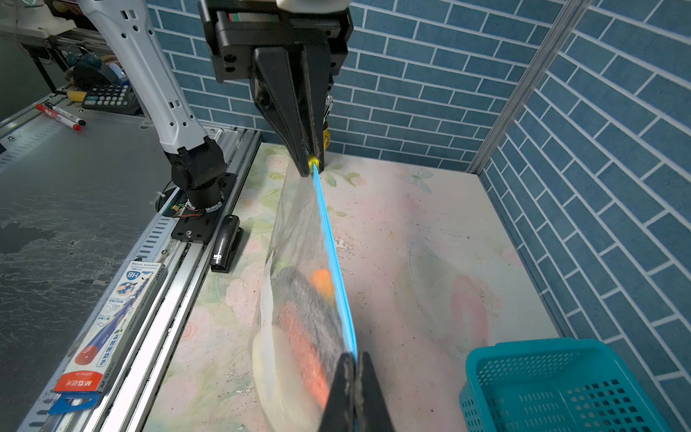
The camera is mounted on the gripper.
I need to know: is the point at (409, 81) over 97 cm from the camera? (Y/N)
N
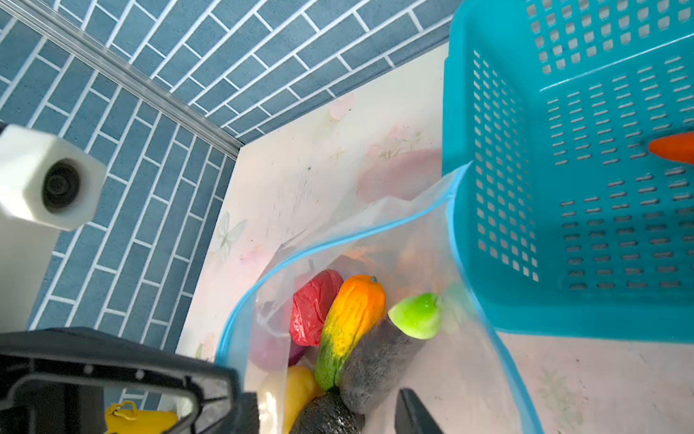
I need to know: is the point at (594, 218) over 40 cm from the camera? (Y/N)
N
